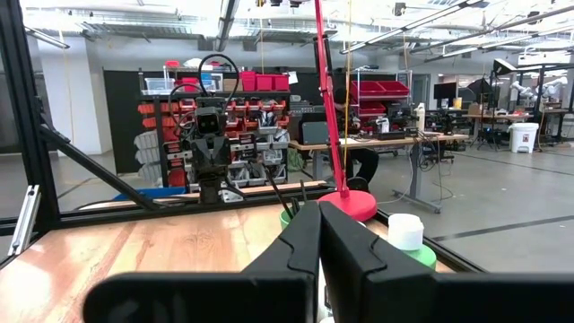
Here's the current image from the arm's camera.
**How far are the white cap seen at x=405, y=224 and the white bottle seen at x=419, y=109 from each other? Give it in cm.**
304.5 cm

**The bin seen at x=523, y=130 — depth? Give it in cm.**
492.6 cm from the camera.

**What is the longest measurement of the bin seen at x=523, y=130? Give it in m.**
Maybe 0.483 m.

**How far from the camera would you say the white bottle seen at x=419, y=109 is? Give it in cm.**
About 294.8 cm from the camera.

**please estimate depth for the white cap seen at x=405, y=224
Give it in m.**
It's roughly 0.232 m from the lens.

